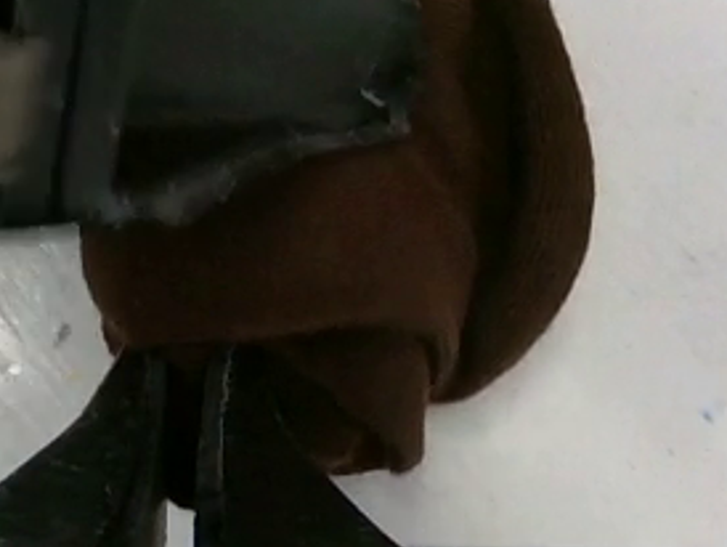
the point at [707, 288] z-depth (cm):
17.9
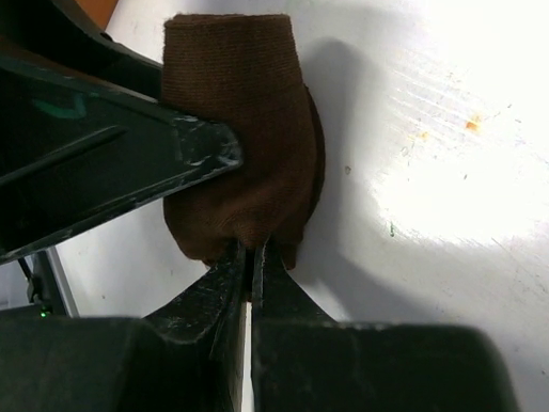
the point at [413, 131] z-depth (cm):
12.1
